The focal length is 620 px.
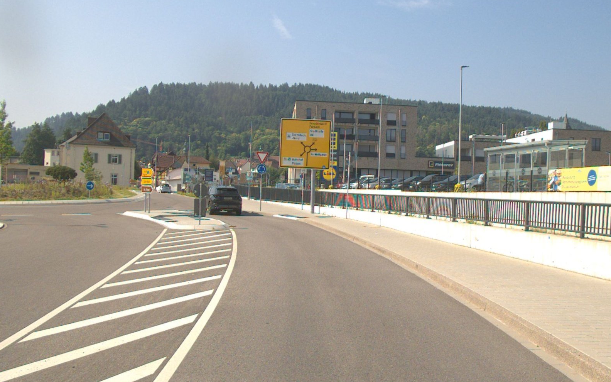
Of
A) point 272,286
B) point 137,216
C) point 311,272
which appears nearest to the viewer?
point 272,286

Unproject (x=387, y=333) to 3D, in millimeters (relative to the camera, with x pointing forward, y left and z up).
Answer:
(6964, -919, -1531)

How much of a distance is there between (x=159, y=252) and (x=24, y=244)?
4781mm

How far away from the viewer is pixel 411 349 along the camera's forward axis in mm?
6365

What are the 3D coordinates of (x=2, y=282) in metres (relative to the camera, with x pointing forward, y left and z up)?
(10.90, 5.17, -1.49)

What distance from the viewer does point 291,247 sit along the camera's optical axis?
1840 cm

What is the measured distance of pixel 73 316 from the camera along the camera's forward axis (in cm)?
790

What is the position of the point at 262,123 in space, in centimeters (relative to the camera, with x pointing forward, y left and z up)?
(3807, 258, 390)

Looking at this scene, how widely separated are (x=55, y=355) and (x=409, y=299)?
5.26 metres

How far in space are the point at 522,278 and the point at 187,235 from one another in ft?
45.0

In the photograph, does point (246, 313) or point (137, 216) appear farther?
point (137, 216)

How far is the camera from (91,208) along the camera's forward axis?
3955cm

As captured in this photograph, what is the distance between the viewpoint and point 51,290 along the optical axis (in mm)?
10151

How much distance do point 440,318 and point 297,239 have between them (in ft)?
44.2

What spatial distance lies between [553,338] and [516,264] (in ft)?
23.4

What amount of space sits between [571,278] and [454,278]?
7.21 feet

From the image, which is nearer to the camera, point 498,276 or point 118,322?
point 118,322

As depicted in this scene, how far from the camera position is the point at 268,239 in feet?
69.1

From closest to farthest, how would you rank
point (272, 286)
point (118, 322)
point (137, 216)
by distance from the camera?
point (118, 322) < point (272, 286) < point (137, 216)

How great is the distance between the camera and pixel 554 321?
23.5 ft

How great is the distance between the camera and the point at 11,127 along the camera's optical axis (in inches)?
1944

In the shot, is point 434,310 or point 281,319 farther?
point 434,310

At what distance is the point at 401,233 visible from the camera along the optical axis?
75.3 feet
